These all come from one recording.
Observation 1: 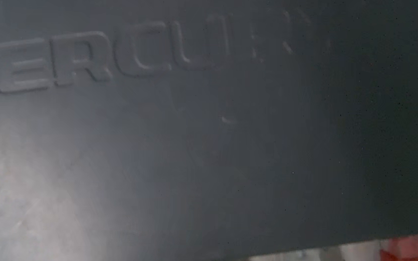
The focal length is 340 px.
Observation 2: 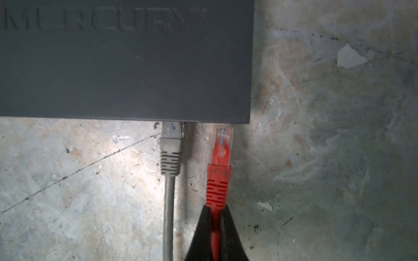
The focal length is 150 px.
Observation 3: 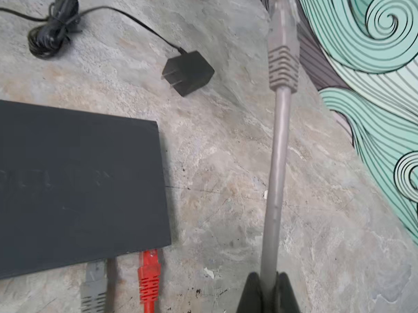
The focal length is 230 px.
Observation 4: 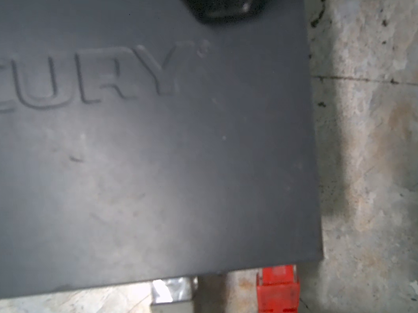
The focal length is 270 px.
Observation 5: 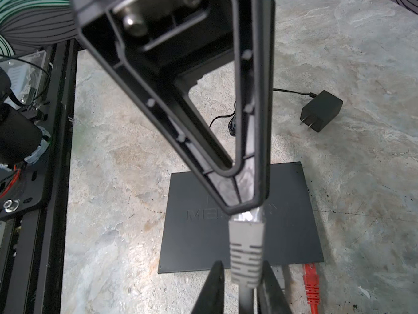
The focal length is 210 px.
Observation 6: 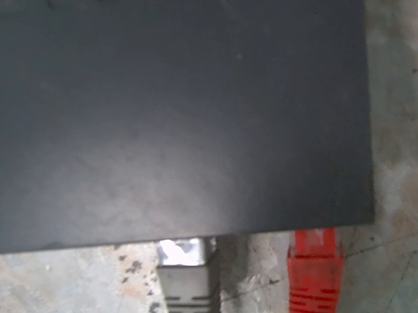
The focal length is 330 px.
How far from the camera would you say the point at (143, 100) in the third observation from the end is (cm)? That's 8.0 cm.
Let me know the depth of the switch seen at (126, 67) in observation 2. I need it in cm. Roughly 8.0 cm from the viewpoint.
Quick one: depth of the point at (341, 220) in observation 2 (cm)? The camera is 10.5 cm from the point at (341, 220) in observation 2.
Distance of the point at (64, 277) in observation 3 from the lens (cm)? It's 17.5 cm away.
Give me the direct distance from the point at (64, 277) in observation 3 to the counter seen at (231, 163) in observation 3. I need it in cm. It's about 16.8 cm.
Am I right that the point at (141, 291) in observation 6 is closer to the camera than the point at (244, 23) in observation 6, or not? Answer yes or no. no
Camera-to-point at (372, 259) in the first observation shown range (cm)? 10.7 cm from the camera.
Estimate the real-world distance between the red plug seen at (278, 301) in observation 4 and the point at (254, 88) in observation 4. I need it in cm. Best guess: 6.1 cm.
